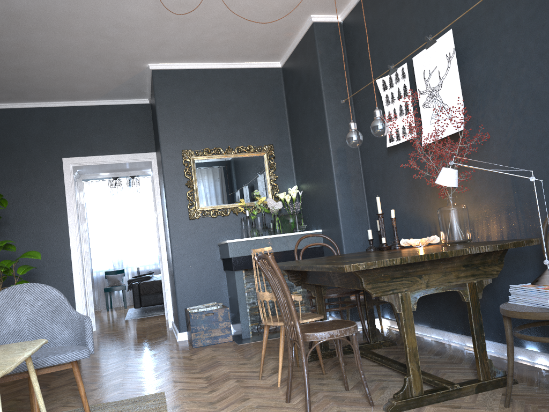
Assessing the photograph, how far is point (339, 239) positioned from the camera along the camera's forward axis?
448cm

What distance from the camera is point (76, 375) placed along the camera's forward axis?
2.79m

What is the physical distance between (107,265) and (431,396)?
9.09m

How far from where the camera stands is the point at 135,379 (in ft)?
11.6

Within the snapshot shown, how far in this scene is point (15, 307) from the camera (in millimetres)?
2864

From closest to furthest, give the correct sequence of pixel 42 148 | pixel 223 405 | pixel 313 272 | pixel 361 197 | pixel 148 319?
1. pixel 223 405
2. pixel 313 272
3. pixel 361 197
4. pixel 42 148
5. pixel 148 319

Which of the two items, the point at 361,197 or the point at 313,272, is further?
the point at 361,197

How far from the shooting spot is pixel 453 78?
301 centimetres

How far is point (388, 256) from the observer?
2.38 meters

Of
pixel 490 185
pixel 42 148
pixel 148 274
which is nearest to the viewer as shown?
pixel 490 185

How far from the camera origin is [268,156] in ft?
17.8

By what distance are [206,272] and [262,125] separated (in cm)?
179

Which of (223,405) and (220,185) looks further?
(220,185)

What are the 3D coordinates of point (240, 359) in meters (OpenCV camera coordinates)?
(-0.27, 1.15, 3.76)

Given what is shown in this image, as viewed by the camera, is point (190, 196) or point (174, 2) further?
point (190, 196)

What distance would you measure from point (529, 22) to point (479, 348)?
1.73 metres

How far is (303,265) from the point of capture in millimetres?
2609

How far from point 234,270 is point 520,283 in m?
2.62

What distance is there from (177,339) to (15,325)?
90.4 inches

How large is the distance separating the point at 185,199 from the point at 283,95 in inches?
66.9

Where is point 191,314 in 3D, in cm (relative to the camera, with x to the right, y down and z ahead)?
(-79, 95, 449)

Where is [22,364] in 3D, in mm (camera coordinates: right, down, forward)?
(-1334, 799, 2520)

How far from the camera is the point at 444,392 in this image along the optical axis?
2309 mm
